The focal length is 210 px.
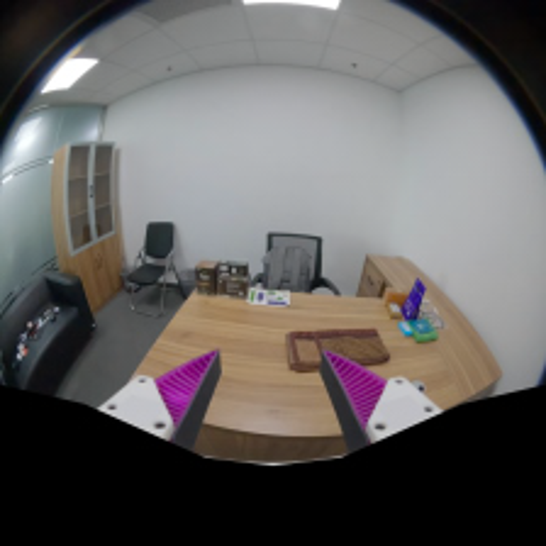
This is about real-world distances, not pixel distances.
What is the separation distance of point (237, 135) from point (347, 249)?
1.564m

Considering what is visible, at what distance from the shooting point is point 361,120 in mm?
1536

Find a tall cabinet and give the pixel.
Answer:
(93,220)

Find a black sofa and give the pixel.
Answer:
[37,330]

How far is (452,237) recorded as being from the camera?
1099 mm

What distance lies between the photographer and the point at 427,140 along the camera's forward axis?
1.185 meters

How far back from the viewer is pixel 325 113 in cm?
153.8

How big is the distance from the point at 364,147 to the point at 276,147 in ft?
2.795

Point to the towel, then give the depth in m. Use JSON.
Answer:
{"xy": [337, 347], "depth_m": 0.687}

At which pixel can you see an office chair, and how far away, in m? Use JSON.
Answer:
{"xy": [293, 257], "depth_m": 1.462}

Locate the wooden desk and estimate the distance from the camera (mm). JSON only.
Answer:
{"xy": [244, 342], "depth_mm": 727}

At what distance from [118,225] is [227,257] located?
57.33 inches

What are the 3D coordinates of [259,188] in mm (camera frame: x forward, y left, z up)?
(1890, 129, 779)

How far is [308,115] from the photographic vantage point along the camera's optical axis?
5.123 feet

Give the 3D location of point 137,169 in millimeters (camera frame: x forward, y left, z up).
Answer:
(1788, 1498, 1136)

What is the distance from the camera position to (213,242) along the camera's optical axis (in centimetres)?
211.7

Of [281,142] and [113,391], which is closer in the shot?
[113,391]

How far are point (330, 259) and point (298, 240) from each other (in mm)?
692

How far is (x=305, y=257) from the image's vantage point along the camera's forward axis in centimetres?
151.1

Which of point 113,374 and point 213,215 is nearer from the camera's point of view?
point 113,374

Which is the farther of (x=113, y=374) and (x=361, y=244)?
(x=361, y=244)

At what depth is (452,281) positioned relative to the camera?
1.092 m
